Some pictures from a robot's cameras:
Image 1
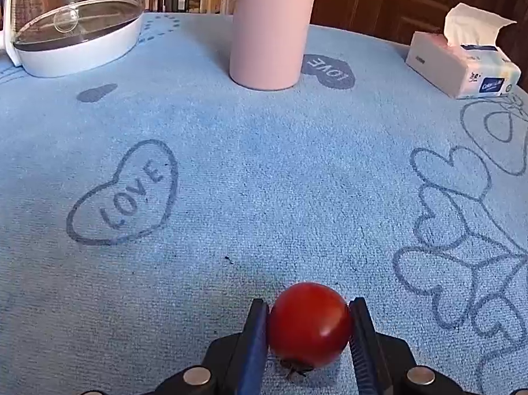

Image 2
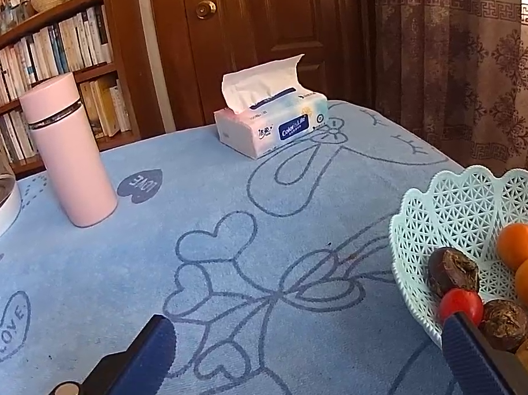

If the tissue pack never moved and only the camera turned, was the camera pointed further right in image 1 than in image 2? No
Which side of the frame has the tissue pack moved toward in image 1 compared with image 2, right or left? Right
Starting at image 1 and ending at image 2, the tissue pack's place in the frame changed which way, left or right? Left
